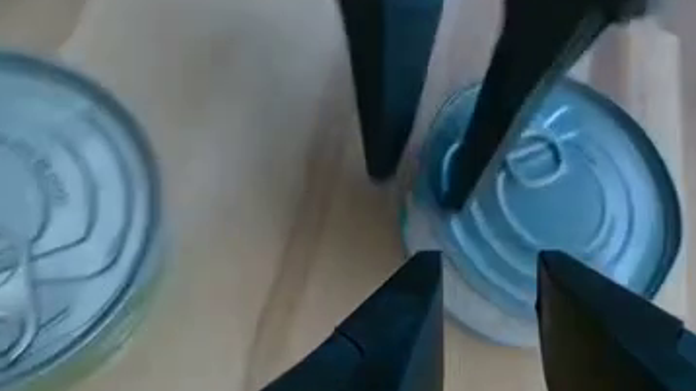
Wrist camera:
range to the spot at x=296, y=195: 20.1cm
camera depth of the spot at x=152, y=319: 18.0cm
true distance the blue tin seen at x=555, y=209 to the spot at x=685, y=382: 13.6cm
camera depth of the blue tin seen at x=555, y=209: 19.1cm
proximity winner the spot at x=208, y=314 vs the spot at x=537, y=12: The spot at x=537, y=12
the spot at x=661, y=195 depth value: 20.2cm
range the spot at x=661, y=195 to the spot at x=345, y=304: 11.2cm
